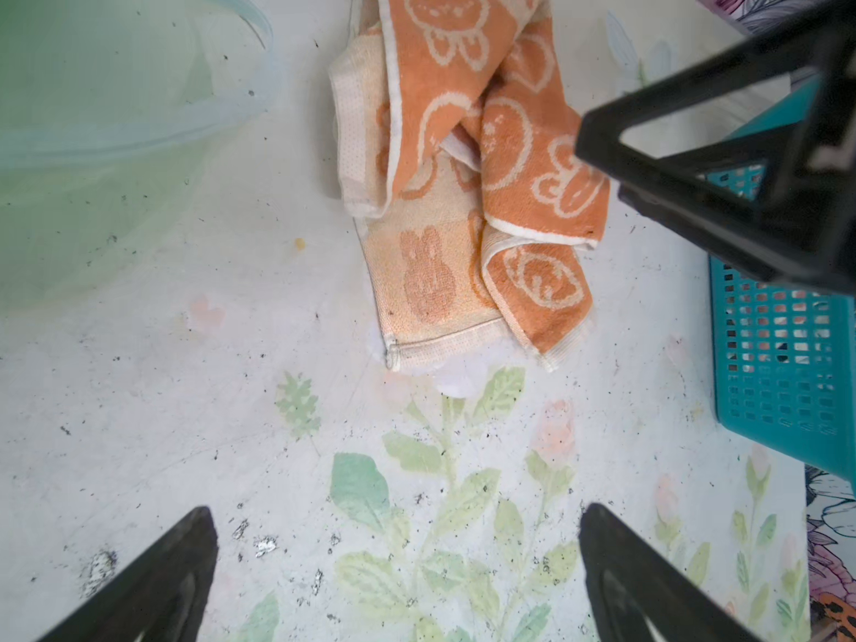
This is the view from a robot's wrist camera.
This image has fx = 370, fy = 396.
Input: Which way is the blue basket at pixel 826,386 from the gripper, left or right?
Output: right
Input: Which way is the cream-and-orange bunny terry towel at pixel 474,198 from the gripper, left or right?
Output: right
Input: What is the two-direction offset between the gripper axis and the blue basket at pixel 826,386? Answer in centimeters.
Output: right 35.0, then down 9.4
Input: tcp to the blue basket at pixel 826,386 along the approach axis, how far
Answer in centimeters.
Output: 18.1
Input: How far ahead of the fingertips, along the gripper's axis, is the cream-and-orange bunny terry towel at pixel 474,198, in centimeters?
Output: 20.8
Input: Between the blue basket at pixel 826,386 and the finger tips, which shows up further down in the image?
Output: the finger tips
